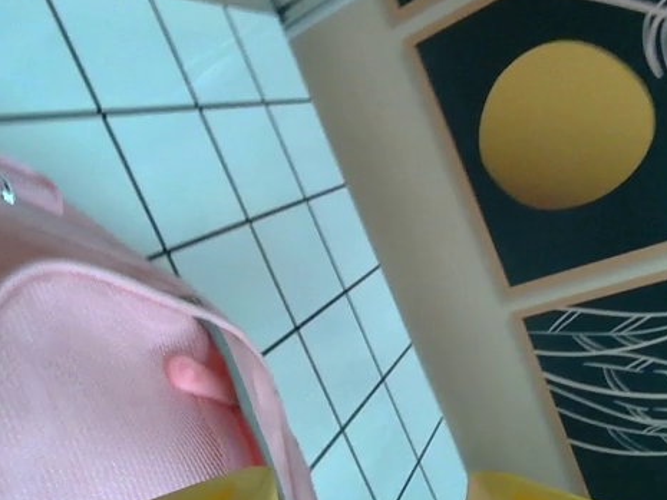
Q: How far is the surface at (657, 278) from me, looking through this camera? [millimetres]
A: 609 millimetres.
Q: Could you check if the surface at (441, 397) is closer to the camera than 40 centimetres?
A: Nope.
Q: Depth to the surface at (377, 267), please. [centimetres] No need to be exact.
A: 65 centimetres.
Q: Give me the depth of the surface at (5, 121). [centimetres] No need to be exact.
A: 33 centimetres.
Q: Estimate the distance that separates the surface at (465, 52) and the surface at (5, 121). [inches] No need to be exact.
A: 19 inches.
